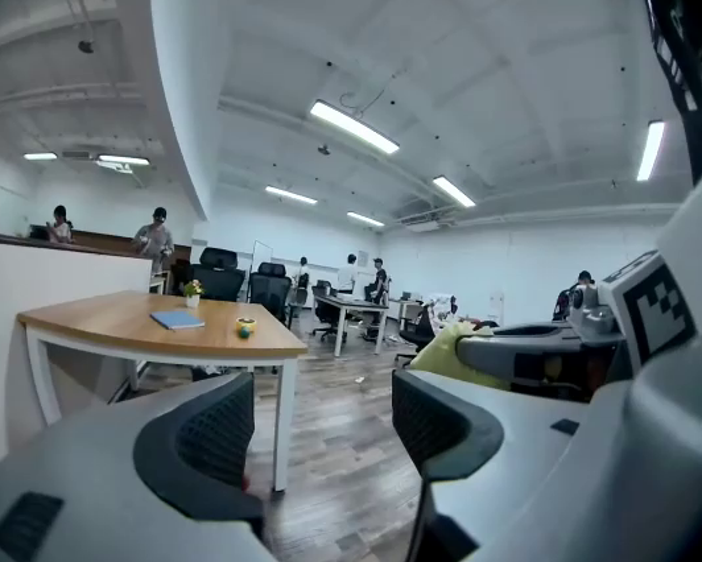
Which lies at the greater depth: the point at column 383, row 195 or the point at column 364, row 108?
the point at column 383, row 195
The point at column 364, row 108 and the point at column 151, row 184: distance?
5.46 m
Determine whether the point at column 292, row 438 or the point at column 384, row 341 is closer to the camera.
the point at column 292, row 438
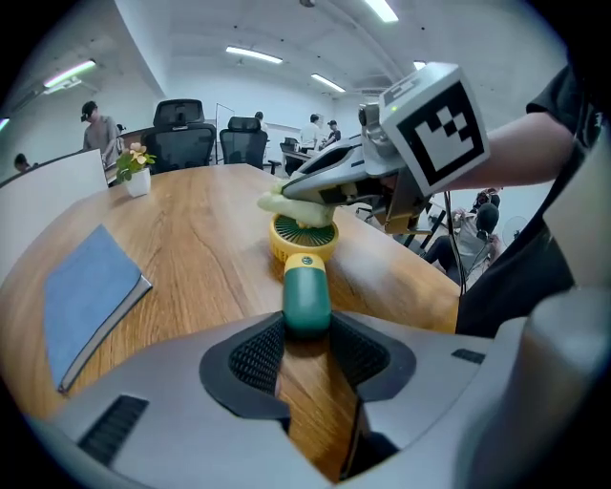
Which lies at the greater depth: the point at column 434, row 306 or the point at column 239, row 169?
the point at column 239, row 169
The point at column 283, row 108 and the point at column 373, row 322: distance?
5.69 m
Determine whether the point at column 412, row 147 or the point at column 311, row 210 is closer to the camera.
the point at column 412, row 147
